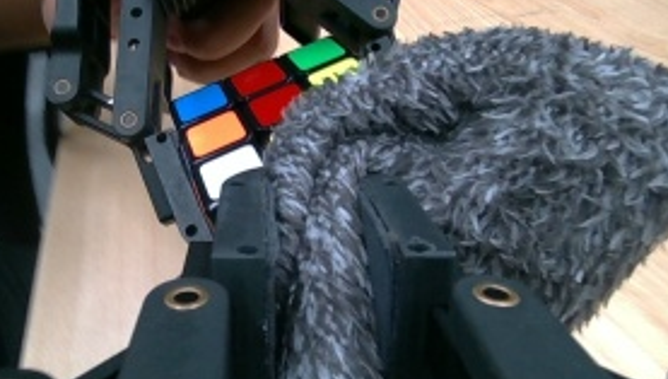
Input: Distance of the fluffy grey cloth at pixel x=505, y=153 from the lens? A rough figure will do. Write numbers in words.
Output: Nine centimetres.
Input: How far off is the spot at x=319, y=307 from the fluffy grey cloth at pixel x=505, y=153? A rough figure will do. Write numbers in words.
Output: Four centimetres.
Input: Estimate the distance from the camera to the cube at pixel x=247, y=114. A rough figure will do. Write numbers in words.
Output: Fifteen centimetres.
